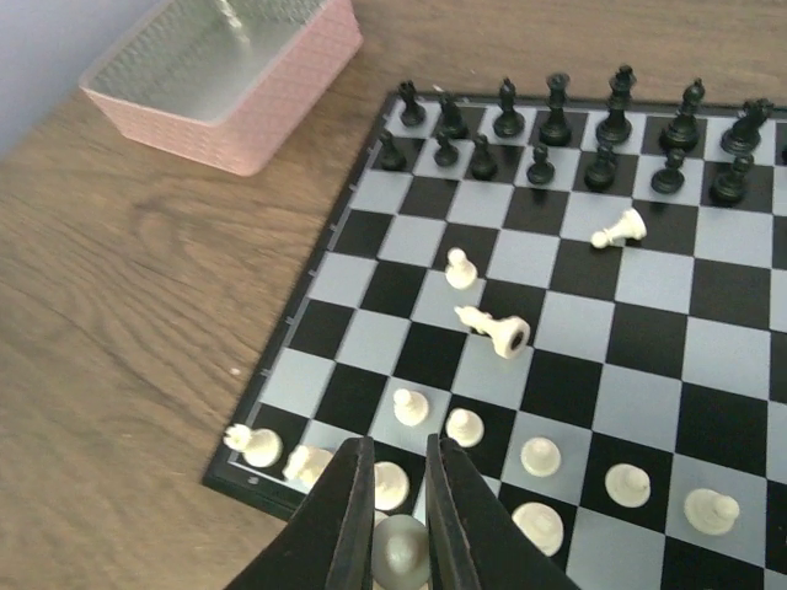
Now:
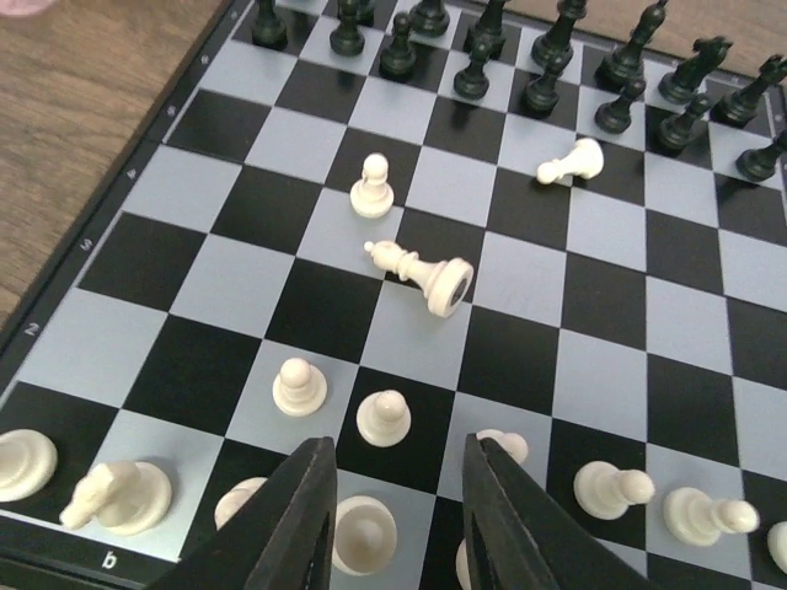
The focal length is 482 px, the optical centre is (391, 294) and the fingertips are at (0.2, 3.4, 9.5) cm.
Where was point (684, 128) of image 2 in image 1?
[733, 182]
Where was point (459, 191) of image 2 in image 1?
[528, 262]
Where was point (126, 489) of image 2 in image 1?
[313, 462]
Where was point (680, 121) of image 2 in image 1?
[729, 176]
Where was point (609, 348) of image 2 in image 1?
[646, 378]
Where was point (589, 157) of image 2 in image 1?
[632, 225]
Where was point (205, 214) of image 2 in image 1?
[355, 296]
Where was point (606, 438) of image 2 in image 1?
[638, 448]
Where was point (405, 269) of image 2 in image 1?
[481, 326]
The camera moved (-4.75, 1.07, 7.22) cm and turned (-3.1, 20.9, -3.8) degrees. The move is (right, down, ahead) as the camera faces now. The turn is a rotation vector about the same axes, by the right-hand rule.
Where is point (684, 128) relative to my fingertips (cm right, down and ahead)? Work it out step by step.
In image 1: (733, 182)
Lens distortion: small
Corrected for the turn = (733, 182) rotated by (3.1, -20.9, 3.8) degrees = (524, 189)
Shift in x = 524 - 684 = -160 px
Pixels from centre = 524 - 391 = 133 px
Depth = (focal length * move right - pixels from centre * move ahead) / shift = (482 * (-4.75) - 133 * 7.22) / (-160) = (-2289.5 - 960.26) / (-160) = -3249.76 / (-160) = 20.3 cm
Right of the camera ≈ 12.5 cm
Down from the camera ≈ -7.1 cm
Offset = (right, down, depth) - fingertips = (12.5, -7.1, 20.3) - (0.2, 3.4, 9.5) = (12.3, -10.5, 10.8) cm
If I closed now, would that point be between the fingertips? no
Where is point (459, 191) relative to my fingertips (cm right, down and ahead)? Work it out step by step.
In image 1: (528, 262)
Lens distortion: small
Corrected for the turn = (528, 262) rotated by (3.1, -20.9, 3.8) degrees = (351, 240)
Shift in x = 351 - 459 = -108 px
Pixels from centre = 351 - 391 = -40 px
Depth = (focal length * move right - pixels from centre * move ahead) / shift = (482 * (-4.75) - (-40) * 7.22) / (-108) = (-2289.5 - (-288.8)) / (-108) = -2000.7 / (-108) = 18.5 cm
Right of the camera = (x - centre x) * depth / focal length = (459 - 391) * 18.5 / 482 = 2.6 cm
Down from the camera = (y - centre y) * depth / focal length = (191 - 294) * 18.5 / 482 = -4.0 cm
Offset = (right, down, depth) - fingertips = (2.6, -4.0, 18.5) - (0.2, 3.4, 9.5) = (2.4, -7.4, 9.0) cm
If I closed now, would that point be between the fingertips? no
